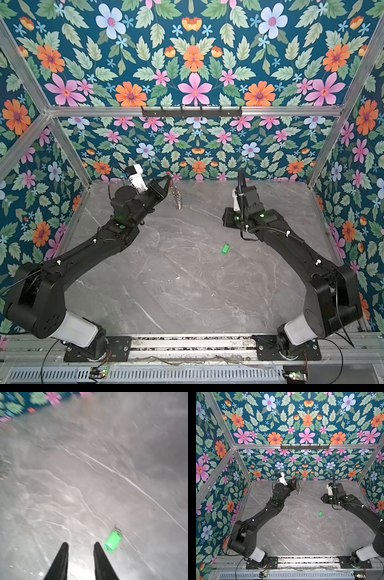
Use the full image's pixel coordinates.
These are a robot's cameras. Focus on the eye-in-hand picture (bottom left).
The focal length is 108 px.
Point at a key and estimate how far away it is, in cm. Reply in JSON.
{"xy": [113, 541], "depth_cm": 24.3}
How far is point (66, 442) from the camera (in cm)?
35.0
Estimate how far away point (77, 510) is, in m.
0.294
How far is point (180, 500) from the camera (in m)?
0.211
